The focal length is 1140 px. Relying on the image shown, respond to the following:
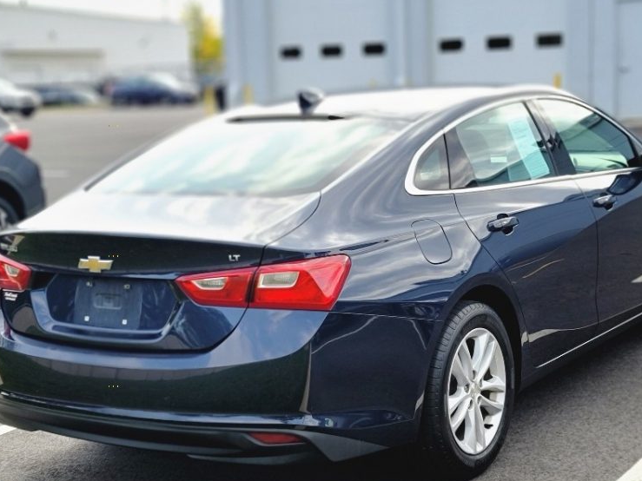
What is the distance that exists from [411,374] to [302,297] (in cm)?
56

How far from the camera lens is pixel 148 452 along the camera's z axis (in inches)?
159

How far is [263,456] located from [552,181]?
2.19m

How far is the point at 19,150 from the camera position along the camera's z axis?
21.4 feet

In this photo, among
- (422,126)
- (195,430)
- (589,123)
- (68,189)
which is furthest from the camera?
(68,189)

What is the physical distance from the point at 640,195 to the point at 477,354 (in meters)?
2.00

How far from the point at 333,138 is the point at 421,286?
104 centimetres

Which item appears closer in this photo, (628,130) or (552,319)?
(552,319)

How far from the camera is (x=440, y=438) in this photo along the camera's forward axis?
4260mm

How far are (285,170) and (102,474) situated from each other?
143 centimetres

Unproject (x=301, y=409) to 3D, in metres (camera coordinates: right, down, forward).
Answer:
(-0.07, 0.57, 3.85)

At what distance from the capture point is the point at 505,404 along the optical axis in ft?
15.3

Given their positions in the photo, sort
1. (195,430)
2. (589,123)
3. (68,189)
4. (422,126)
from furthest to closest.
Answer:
(68,189)
(589,123)
(422,126)
(195,430)

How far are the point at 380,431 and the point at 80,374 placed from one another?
1.07 m

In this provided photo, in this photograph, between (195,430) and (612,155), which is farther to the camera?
(612,155)

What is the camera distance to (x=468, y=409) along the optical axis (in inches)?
175

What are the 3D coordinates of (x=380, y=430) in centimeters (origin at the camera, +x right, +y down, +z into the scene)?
(21, 68, 405)

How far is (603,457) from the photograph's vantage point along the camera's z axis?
16.1 feet

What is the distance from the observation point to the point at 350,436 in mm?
3962

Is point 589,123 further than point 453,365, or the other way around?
point 589,123

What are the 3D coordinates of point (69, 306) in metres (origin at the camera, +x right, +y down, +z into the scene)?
(-0.89, 0.23, 4.06)

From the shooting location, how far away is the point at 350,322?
3925 millimetres

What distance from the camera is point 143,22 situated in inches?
2921
